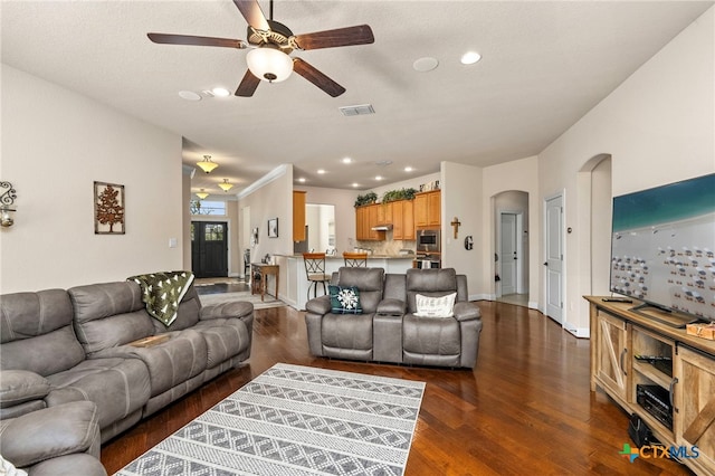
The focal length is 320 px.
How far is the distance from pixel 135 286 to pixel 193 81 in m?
2.02

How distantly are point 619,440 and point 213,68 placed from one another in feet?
13.8

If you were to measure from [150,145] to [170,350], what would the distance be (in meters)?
2.96

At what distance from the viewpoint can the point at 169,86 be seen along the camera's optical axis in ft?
10.5

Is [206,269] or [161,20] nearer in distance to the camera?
[161,20]

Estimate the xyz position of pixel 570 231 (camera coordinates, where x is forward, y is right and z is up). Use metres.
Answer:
(4.59, 3.02, 0.09)

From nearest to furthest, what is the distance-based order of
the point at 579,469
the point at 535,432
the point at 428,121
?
1. the point at 579,469
2. the point at 535,432
3. the point at 428,121

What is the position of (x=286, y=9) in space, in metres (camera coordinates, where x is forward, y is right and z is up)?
(2.14, -0.47, 1.51)

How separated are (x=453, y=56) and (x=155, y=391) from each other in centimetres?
346

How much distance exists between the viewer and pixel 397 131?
458 cm

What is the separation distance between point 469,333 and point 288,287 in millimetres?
4256

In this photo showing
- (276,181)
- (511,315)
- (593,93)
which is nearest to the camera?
(593,93)

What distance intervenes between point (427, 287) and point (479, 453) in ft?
6.64

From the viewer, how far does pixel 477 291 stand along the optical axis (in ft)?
22.8

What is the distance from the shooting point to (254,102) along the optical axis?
3.57 meters

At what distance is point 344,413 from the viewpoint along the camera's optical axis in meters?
2.46

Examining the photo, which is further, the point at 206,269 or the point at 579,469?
the point at 206,269

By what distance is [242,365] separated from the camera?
3.43 metres

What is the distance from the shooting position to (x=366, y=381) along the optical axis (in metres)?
3.03

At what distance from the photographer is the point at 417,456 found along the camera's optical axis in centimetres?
198

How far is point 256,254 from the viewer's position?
354 inches

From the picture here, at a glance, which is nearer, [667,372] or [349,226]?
[667,372]

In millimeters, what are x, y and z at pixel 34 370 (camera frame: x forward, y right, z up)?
(2123, -2124, -869)
